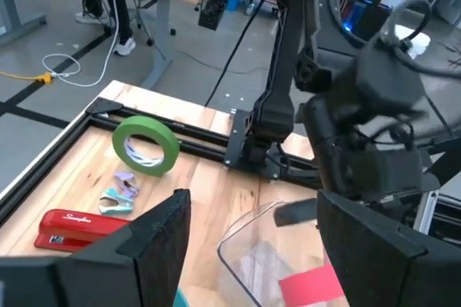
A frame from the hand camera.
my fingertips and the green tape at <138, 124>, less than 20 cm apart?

No.

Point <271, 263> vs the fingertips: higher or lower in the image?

Lower.

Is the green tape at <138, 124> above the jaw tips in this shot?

Yes.

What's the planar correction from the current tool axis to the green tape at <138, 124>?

Left: 16.9 cm; down: 5.5 cm.

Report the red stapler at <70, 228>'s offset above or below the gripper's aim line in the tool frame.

Down: 16.9 cm.

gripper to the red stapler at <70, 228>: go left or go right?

Left.

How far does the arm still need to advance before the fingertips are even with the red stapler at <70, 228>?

22.6 cm.

